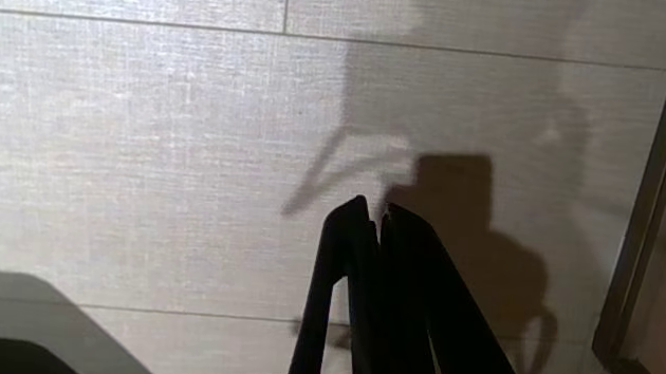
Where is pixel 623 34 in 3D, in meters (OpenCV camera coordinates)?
(0.180, -0.094, 0.436)

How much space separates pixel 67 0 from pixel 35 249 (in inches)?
6.60

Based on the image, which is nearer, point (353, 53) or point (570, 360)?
point (353, 53)

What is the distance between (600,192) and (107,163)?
12.98 inches

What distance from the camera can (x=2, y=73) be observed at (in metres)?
0.432

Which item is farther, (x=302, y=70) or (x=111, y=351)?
(x=111, y=351)

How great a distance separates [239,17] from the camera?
427mm

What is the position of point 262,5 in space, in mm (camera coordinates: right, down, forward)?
(-43, -109, 426)

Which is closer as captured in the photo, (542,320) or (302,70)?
(302,70)

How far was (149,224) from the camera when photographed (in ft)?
1.515

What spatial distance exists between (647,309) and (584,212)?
0.247 ft

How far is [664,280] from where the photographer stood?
1.428 ft

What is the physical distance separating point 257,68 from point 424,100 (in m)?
0.108

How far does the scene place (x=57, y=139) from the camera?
44.4 cm

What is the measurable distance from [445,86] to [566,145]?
9.0 cm

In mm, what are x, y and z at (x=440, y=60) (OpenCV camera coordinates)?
(67, -78, 438)

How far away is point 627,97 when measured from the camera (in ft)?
1.463

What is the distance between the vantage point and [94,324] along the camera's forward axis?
48.1 centimetres

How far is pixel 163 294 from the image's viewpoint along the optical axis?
0.476 m

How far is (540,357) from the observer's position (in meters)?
0.496
